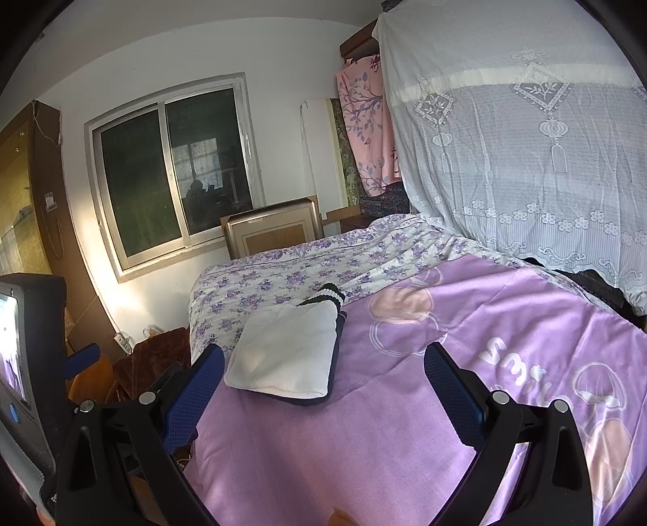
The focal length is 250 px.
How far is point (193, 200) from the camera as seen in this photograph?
4.785 feet

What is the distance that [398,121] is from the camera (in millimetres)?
919

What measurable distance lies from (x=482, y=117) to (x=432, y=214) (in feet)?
1.711

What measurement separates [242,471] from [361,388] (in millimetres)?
221

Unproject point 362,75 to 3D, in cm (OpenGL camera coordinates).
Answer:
(22.9, 122.5, -114.7)

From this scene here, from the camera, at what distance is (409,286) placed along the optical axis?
24.87 inches

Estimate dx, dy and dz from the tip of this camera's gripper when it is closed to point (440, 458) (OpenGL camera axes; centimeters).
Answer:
(14.2, -19.3, -9.4)

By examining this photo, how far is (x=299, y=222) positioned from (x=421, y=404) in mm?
1481

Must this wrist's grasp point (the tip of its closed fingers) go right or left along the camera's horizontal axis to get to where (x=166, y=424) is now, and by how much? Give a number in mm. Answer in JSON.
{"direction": "left", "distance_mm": 55}

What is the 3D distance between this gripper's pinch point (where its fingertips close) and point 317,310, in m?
0.304

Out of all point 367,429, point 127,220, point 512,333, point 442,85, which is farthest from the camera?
point 127,220

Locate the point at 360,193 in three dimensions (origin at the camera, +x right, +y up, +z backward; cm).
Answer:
(25.6, 59.8, -174.1)

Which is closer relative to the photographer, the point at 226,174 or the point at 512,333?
the point at 512,333

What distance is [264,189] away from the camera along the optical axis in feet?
5.132

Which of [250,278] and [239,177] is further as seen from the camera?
[239,177]

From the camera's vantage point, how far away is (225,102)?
1292mm

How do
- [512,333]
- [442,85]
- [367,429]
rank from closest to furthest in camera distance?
[367,429]
[512,333]
[442,85]

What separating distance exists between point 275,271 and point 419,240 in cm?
55.0

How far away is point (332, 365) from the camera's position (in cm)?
36.6

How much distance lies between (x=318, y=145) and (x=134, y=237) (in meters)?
1.447

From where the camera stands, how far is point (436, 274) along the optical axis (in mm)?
651

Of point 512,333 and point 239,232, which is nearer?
point 512,333

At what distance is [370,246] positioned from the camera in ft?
3.065

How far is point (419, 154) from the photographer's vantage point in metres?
0.896

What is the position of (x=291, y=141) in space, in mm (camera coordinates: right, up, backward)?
(-228, 901, -1489)

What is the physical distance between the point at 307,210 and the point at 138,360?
1355mm

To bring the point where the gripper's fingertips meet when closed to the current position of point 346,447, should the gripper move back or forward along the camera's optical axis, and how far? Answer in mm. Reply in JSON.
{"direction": "forward", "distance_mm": 140}
